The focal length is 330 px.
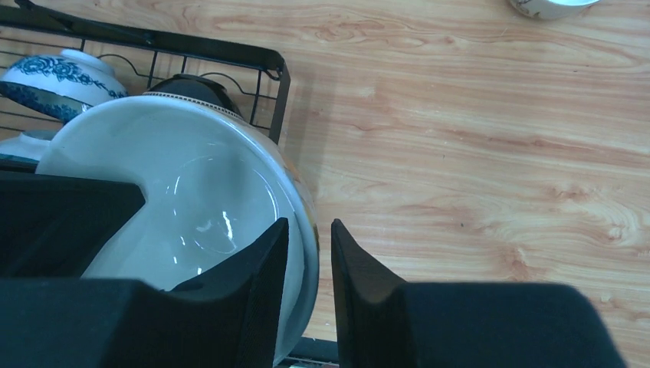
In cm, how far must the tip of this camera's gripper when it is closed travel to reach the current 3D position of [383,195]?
25.0

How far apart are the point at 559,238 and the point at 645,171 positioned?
0.411ft

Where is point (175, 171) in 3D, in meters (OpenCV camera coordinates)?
(-0.072, -0.005, 0.163)

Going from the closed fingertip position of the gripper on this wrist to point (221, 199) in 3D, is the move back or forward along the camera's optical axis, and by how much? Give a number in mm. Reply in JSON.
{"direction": "forward", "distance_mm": 24}

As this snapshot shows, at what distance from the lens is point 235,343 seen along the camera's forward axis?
64mm

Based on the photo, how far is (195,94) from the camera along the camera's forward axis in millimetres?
296

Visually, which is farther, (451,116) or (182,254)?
(451,116)

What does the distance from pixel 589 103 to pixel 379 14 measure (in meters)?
0.269

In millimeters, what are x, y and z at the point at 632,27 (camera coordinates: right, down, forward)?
(366, -182, 387)

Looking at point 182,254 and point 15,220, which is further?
point 182,254

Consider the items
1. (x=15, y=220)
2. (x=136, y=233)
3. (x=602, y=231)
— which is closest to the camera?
(x=15, y=220)

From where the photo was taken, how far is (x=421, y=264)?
1.246 feet

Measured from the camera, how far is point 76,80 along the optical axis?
295 millimetres

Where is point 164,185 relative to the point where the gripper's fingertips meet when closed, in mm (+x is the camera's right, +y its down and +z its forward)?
(-73, -18, 15)

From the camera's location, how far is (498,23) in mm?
394

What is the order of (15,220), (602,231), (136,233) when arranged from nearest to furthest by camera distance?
1. (15,220)
2. (136,233)
3. (602,231)

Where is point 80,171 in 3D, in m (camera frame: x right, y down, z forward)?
(-0.098, -0.004, 0.132)

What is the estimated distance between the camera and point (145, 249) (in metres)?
0.163

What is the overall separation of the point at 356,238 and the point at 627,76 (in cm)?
37.1

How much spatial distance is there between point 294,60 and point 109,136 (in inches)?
12.03

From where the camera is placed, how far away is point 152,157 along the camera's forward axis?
0.150 metres

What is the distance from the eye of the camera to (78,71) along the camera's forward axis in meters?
0.300

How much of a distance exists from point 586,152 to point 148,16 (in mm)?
555

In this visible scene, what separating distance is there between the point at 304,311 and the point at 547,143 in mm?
382

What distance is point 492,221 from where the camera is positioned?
380mm

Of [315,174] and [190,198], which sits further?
[315,174]

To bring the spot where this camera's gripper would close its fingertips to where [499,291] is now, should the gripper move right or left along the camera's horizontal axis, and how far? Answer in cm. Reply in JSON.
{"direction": "right", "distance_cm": 2.4}
